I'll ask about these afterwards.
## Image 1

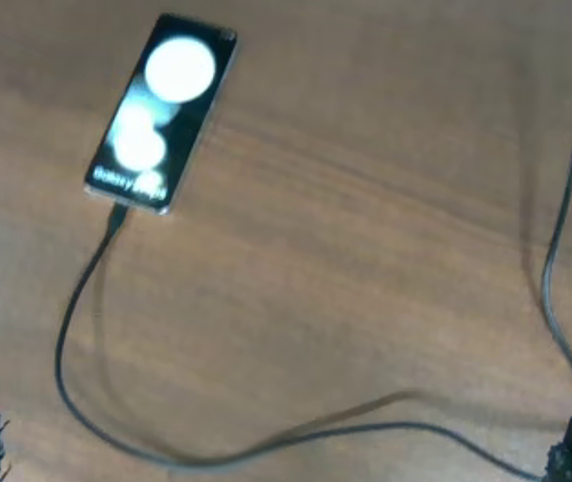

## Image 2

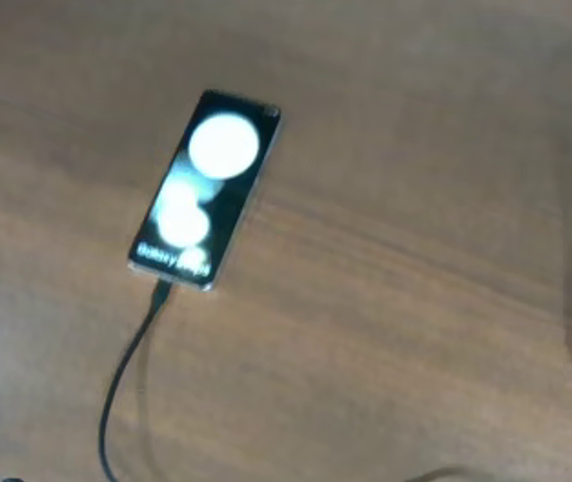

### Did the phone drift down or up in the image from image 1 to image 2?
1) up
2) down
2

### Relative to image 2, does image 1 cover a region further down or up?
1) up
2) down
2

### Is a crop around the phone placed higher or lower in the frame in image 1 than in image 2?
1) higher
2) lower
1

